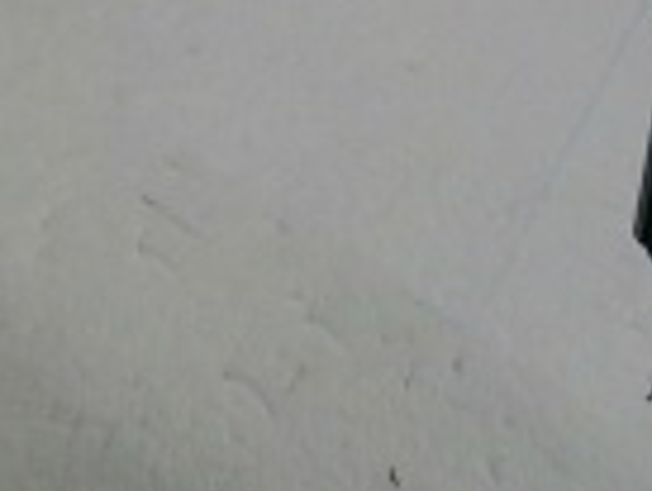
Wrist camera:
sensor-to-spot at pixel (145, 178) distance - 201 millimetres.
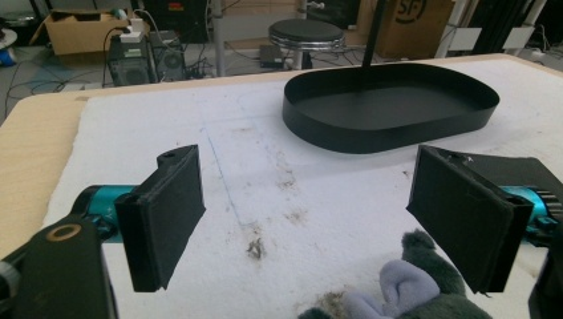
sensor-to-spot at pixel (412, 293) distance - 135 millimetres.
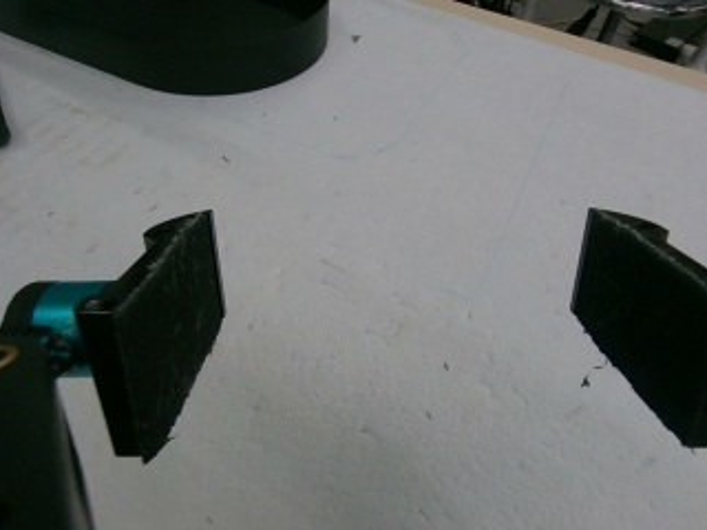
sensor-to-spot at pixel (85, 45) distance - 279 millimetres.
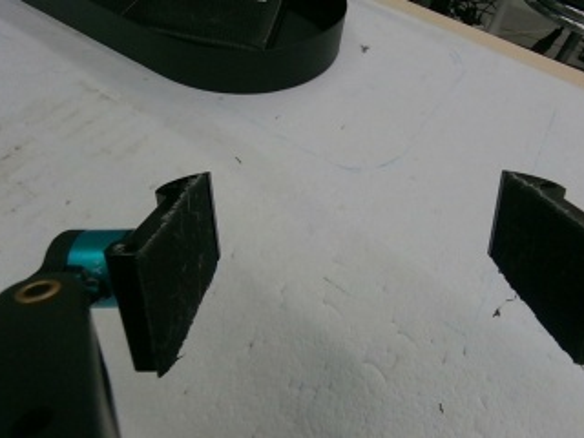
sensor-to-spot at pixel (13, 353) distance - 57 millimetres.
